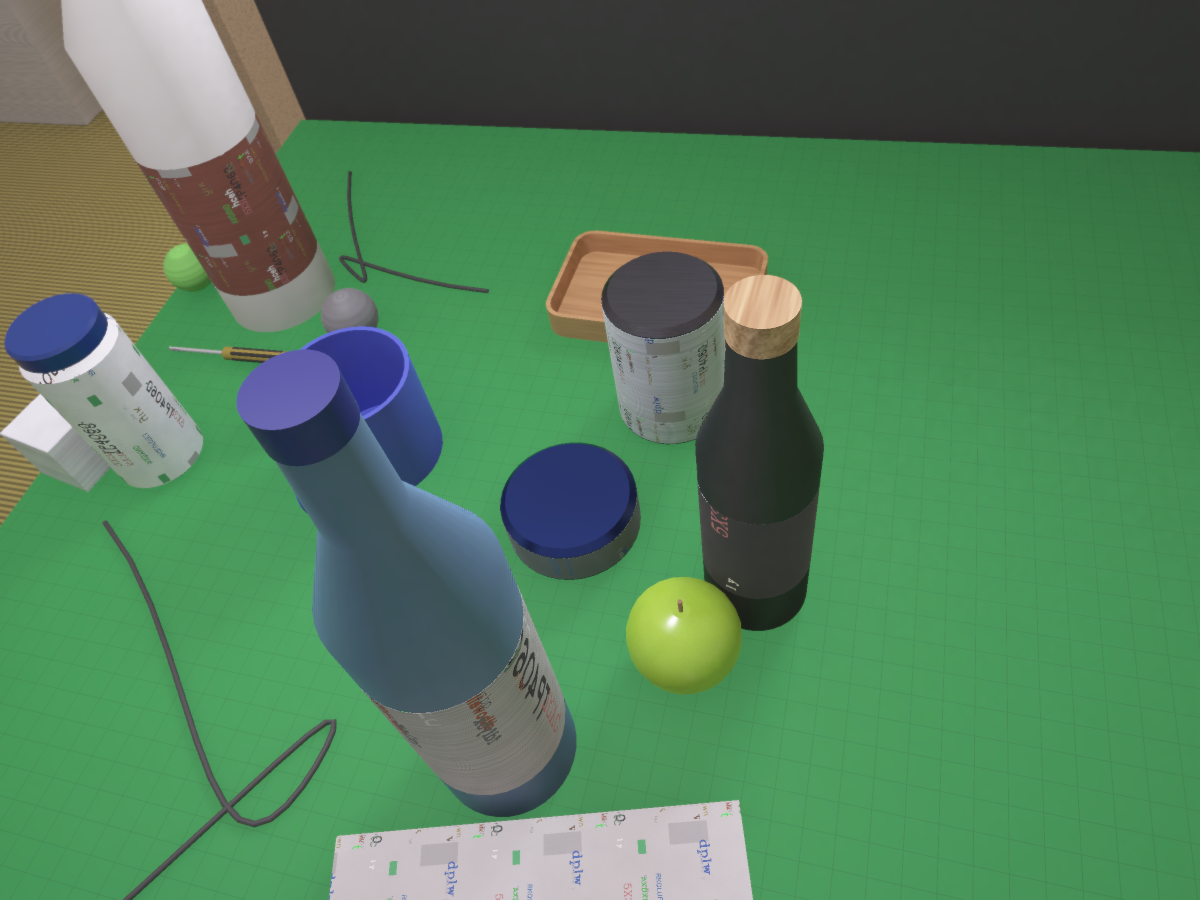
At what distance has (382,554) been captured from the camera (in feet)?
0.970

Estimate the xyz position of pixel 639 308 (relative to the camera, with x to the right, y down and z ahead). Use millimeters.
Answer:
(23, -83, 526)

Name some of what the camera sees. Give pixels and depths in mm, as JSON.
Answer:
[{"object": "bottle", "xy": [759, 460], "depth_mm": 392}]

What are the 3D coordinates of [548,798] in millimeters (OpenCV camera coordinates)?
(-27, 184, 470)

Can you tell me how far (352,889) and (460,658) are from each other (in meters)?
0.194

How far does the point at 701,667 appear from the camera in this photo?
0.457m

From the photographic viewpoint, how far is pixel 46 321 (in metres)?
0.545

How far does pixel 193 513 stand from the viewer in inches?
24.30

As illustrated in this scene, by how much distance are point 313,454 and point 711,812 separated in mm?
291

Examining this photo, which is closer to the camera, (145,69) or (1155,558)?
(1155,558)

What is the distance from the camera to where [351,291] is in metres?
0.675

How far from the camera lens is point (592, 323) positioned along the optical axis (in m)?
0.653

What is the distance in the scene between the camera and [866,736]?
1.540 feet

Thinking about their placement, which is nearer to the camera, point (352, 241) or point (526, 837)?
point (526, 837)

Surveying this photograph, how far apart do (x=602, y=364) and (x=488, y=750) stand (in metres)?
0.329

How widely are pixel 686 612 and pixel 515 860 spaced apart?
0.485ft

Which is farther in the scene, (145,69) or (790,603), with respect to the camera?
(145,69)

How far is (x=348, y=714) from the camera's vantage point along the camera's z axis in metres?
0.514
